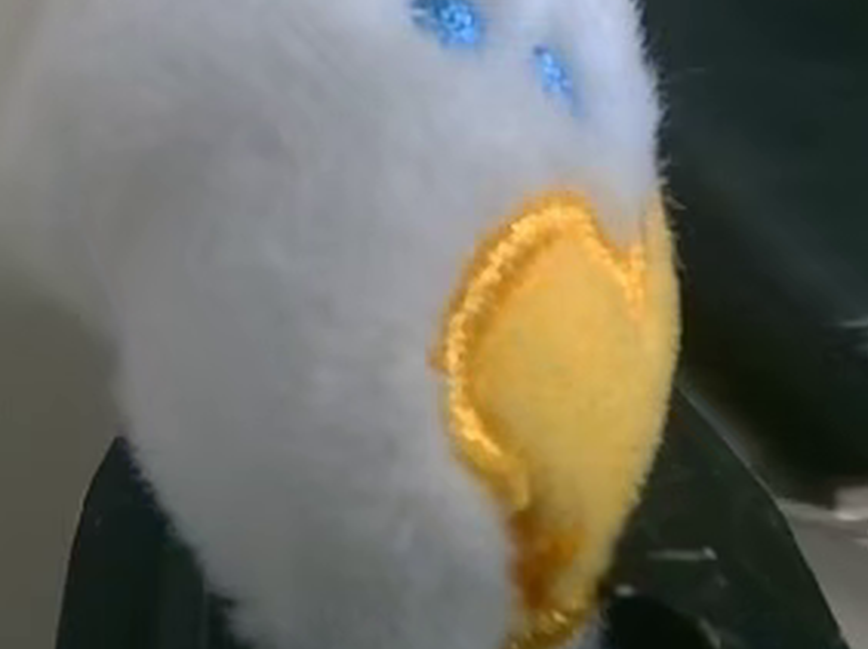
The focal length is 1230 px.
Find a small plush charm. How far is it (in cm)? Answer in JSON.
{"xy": [327, 133], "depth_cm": 6.0}
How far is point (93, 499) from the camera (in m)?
0.070
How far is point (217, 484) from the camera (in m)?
0.060
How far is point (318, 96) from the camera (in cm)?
6.1
